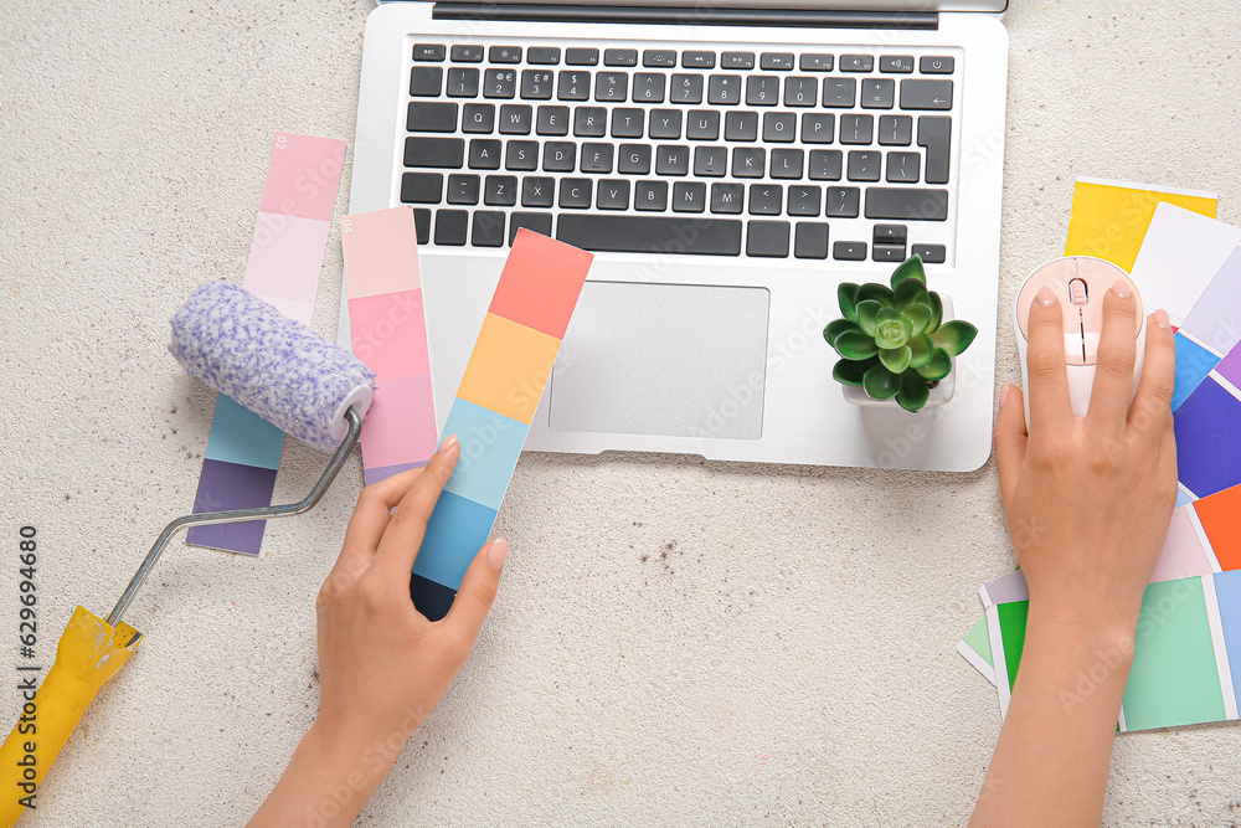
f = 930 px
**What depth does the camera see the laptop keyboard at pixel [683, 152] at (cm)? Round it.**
47 centimeters

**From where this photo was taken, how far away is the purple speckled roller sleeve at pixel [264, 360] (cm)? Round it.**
45 centimeters

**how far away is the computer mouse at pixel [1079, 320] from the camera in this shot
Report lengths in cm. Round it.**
44 centimeters

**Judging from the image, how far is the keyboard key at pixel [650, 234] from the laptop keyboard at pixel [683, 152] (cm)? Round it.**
4 centimeters

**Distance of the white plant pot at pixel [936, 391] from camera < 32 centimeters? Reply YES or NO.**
NO

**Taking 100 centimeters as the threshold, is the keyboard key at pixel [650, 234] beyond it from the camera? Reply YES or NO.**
NO

